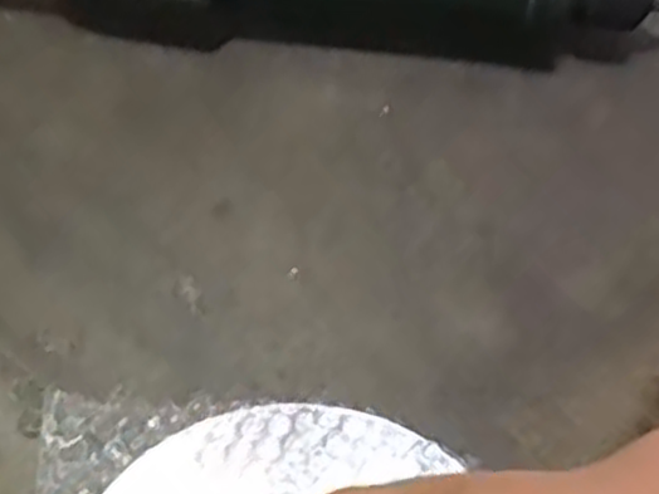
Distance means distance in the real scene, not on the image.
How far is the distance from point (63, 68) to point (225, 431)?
161 mm

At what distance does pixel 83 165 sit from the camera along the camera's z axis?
0.311 m

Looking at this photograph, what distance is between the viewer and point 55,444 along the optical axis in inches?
9.22

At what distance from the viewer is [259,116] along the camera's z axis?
1.086 feet

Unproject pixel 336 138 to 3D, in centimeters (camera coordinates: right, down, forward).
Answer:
(0.2, -3.8, 33.1)

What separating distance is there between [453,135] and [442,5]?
0.156ft

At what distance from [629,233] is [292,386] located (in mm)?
130

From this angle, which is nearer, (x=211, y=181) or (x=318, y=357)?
(x=318, y=357)

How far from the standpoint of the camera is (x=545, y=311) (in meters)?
0.298

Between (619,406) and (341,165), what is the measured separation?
0.122 meters

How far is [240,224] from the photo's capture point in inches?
11.96

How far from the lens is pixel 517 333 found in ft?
0.960

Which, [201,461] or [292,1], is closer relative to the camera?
[201,461]

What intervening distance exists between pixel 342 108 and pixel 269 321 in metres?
0.093

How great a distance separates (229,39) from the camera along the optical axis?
1.149 feet

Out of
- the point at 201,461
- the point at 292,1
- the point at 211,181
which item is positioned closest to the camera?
the point at 201,461

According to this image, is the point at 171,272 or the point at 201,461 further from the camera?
the point at 171,272

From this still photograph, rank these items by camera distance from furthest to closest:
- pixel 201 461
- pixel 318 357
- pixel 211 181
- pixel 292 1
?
1. pixel 292 1
2. pixel 211 181
3. pixel 318 357
4. pixel 201 461

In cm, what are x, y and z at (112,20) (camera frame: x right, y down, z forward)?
(-7.9, -8.2, 34.1)

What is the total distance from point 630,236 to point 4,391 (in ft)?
0.683

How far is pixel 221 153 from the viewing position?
0.319 metres

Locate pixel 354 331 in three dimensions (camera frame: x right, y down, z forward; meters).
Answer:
(0.007, 0.026, 0.287)

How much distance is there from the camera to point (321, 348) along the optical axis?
28.1cm
